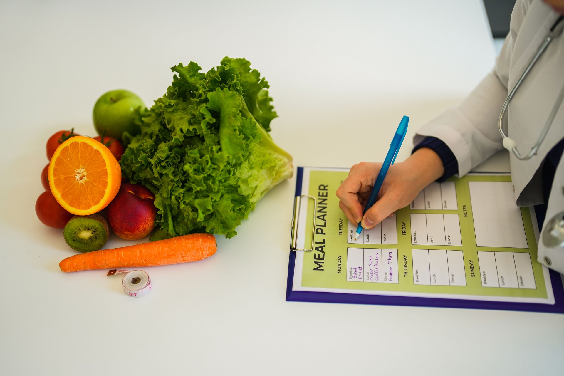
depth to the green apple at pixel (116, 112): 81 cm
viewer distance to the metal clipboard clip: 75 cm
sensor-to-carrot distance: 72 cm
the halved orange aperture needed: 8 cm
